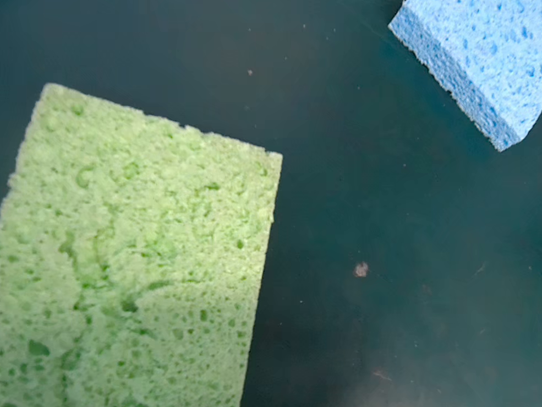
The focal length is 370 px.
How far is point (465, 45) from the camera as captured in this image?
0.16 meters

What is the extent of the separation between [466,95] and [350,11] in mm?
60

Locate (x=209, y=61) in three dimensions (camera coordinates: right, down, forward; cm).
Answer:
(-2.1, -4.7, 15.2)

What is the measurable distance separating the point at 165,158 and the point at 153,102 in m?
0.04

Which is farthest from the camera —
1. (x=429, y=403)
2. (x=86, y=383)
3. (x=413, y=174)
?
(x=413, y=174)

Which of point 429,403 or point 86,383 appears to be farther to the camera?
point 429,403

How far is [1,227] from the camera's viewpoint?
0.10m

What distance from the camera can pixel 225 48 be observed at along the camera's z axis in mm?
154

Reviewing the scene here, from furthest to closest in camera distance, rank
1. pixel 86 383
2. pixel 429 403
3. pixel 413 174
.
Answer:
pixel 413 174 > pixel 429 403 > pixel 86 383

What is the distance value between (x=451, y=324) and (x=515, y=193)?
0.07 metres

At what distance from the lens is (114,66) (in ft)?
0.47

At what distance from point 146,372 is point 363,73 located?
0.439 feet

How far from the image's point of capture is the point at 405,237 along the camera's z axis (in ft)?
0.48

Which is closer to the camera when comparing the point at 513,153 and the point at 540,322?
the point at 540,322

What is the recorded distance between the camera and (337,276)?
13.7 centimetres

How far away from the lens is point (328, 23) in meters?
0.17

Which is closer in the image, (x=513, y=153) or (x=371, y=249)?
(x=371, y=249)

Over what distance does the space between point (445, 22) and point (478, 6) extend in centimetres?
2.0

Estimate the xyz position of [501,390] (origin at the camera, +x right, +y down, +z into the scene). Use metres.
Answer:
(0.097, 0.073, 0.135)

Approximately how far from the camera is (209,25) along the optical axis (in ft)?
0.51

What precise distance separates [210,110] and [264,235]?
5.5 centimetres

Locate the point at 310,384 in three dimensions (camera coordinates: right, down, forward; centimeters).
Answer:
(1.4, 6.1, 12.5)

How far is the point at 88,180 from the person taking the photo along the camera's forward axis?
4.38 inches
